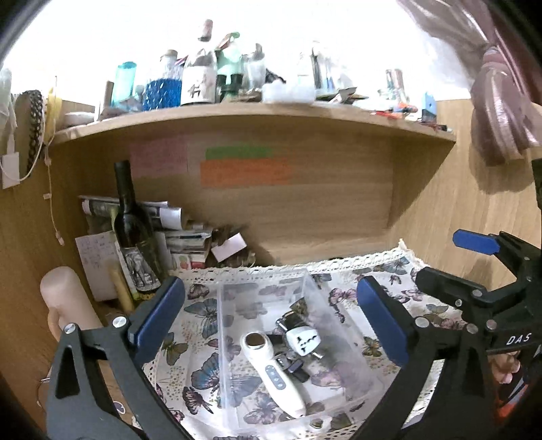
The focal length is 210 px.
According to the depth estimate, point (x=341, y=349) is 26.7 cm from the camera.
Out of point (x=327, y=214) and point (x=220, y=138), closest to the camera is point (x=220, y=138).
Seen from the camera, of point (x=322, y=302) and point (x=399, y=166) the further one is point (x=399, y=166).
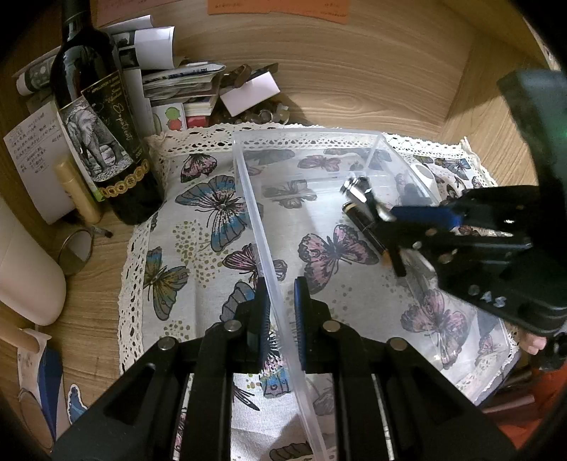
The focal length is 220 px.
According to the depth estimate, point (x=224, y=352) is 6.4 cm from the camera.
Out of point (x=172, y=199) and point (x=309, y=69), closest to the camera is point (x=172, y=199).
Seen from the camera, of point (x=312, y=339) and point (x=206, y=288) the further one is point (x=206, y=288).
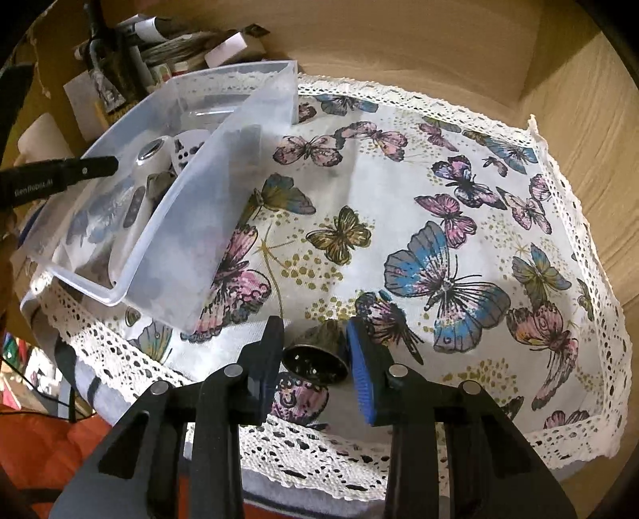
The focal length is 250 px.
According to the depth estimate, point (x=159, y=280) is 9.6 cm from the camera.
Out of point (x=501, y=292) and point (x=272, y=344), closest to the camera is point (x=272, y=344).
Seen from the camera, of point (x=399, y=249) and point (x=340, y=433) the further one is point (x=399, y=249).
